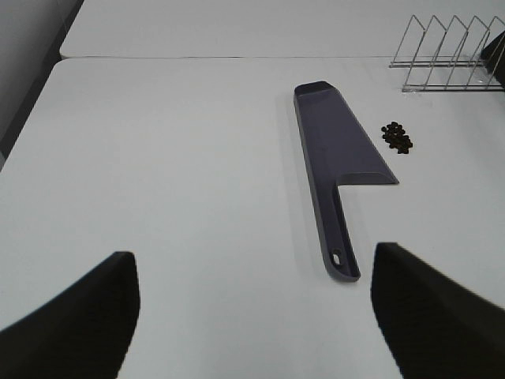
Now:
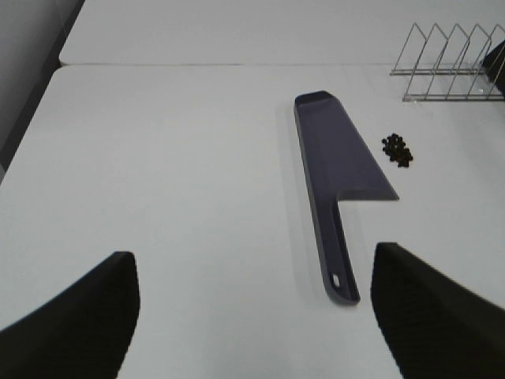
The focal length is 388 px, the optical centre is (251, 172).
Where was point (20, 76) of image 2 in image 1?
[21, 69]
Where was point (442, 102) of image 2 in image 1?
[441, 92]
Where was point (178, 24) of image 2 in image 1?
[178, 19]
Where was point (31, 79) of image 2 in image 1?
[32, 72]
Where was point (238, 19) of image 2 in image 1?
[238, 14]
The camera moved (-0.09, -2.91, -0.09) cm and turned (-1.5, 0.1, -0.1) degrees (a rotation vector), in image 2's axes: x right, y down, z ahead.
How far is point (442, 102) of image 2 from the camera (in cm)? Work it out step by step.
Same point in image 1: (441, 92)
Lens distortion: small
With the camera's turn undone = (441, 92) rotated by (1.5, -0.1, 0.1) degrees = (441, 82)
Shift in y = 82 - 102 = -20 px
Pixels from centre = 82 - 172 = -90 px
Depth = (focal length * move down - pixels from centre * move ahead) / shift = (388 * (-2.91) - (-90) * (-0.09)) / (-20) = (-1129.08 - 8.1) / (-20) = -1137.18 / (-20) = 56.9 cm
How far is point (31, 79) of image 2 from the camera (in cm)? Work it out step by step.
Same point in image 1: (32, 72)
Lens distortion: small
With the camera's turn undone = (32, 72) rotated by (1.5, -0.1, 0.1) degrees = (30, 61)
Shift in y = 61 - 79 = -18 px
Pixels from centre = 61 - 172 = -111 px
Depth = (focal length * move down - pixels from centre * move ahead) / shift = (388 * (-2.91) - (-111) * (-0.09)) / (-18) = (-1129.08 - 9.99) / (-18) = -1139.07 / (-18) = 63.3 cm
